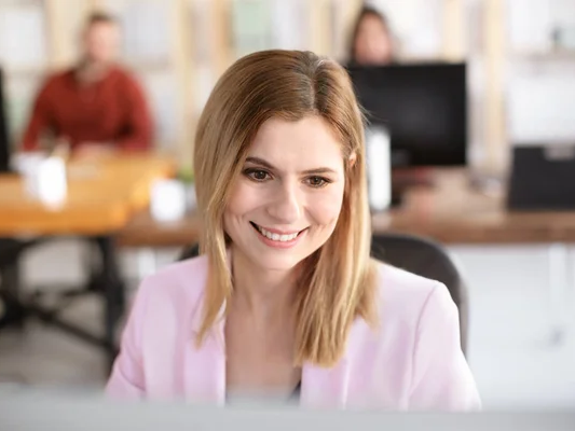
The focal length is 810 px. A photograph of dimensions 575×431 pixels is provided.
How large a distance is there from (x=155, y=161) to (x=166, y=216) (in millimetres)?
831

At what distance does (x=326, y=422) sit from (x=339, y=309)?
1.17ft

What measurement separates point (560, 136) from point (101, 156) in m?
1.87

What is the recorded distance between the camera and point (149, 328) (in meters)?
0.67

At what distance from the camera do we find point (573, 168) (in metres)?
1.73

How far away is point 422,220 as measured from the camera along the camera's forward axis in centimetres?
180

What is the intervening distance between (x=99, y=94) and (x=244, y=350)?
8.44 ft

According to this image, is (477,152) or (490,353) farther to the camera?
(477,152)

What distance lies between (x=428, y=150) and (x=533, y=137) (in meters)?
1.67

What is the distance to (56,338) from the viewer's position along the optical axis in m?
2.64

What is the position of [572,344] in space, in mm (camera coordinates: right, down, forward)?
(791, 358, 2246)

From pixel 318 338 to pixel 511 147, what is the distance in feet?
4.07

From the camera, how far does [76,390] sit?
0.28m

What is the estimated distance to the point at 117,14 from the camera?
12.1ft

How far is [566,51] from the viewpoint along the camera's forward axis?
11.6 ft

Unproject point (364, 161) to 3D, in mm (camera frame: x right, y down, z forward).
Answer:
(56, -40, 589)

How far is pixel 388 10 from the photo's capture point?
353 centimetres

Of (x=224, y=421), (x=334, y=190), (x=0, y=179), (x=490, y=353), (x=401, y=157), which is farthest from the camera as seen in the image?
(x=0, y=179)

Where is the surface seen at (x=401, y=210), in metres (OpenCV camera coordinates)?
(0.27, -0.01, 1.90)

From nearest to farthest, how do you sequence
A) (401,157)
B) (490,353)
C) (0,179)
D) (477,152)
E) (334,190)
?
1. (334,190)
2. (490,353)
3. (401,157)
4. (0,179)
5. (477,152)

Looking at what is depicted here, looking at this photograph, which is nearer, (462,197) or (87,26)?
(462,197)

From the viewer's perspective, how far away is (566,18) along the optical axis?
3.49 m

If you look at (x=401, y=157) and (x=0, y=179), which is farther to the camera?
(x=0, y=179)
